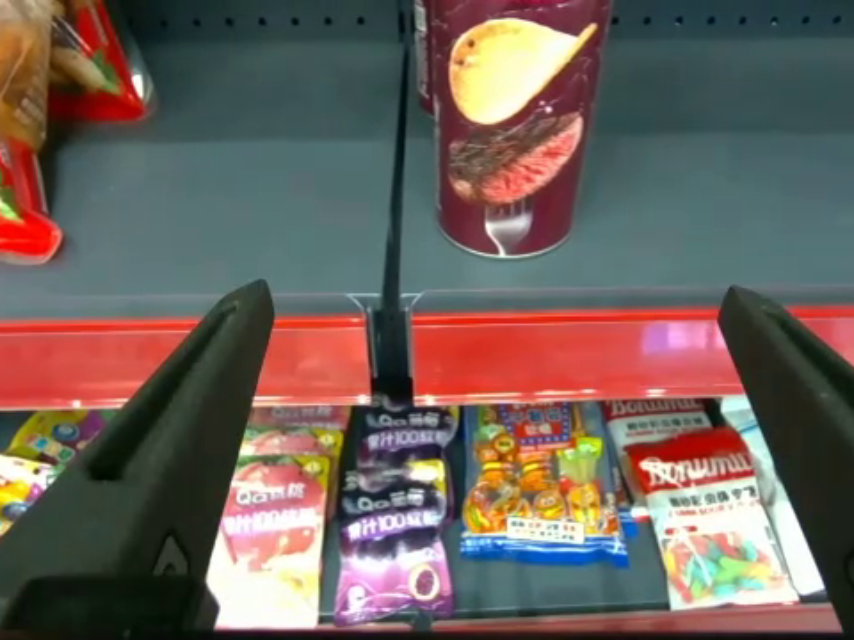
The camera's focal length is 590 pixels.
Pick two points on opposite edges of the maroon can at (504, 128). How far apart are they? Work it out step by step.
True span ≈ 6.0 cm
Edges: (436, 128), (588, 128)
Apparent span = 588 − 436 = 152 px
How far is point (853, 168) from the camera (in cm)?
32.5
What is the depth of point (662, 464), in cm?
61.2
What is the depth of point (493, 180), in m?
0.237
